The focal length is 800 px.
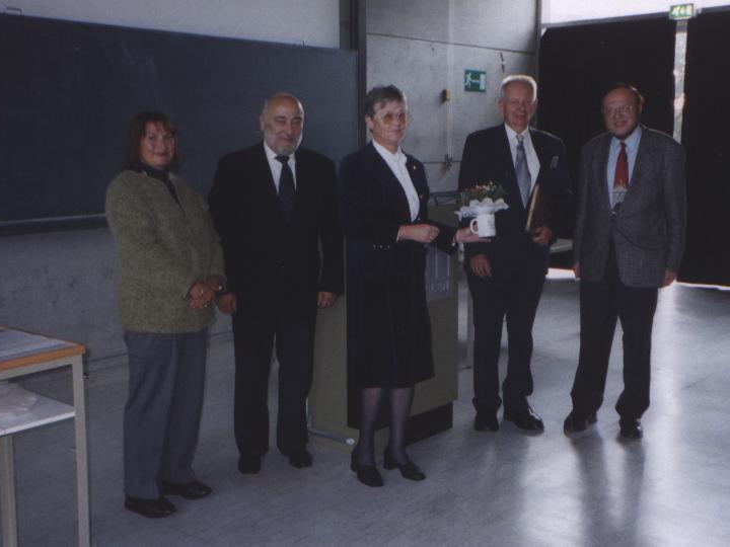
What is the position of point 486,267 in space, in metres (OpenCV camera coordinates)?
(0.57, -0.03, 3.73)

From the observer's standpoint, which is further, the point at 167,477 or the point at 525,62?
the point at 525,62

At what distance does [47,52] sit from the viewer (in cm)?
449

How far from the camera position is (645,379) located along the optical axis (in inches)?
152

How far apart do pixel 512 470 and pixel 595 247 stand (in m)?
1.10

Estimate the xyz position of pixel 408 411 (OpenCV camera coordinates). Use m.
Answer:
(0.18, 0.58, 3.37)

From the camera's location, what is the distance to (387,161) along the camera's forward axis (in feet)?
10.3

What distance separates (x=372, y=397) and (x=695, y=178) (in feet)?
19.3

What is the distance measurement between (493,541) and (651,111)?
256 inches

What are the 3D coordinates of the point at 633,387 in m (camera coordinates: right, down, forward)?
(1.30, 0.55, 3.86)

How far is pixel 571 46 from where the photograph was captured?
8.82 meters

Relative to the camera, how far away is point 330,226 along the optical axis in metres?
3.44

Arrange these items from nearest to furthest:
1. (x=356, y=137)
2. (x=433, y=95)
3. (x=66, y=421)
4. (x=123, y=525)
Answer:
(x=123, y=525) → (x=66, y=421) → (x=356, y=137) → (x=433, y=95)

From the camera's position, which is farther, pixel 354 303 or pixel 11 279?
pixel 11 279

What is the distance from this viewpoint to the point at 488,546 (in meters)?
2.82

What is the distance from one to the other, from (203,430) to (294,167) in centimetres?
153

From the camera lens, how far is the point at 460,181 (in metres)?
3.85

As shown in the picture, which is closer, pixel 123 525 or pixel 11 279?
pixel 123 525

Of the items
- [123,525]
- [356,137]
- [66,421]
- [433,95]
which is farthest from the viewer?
[433,95]

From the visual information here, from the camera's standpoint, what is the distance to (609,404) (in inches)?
174

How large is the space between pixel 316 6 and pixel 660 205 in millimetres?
3602

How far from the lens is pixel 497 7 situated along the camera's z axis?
8.47 metres

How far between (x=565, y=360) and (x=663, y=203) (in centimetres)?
199
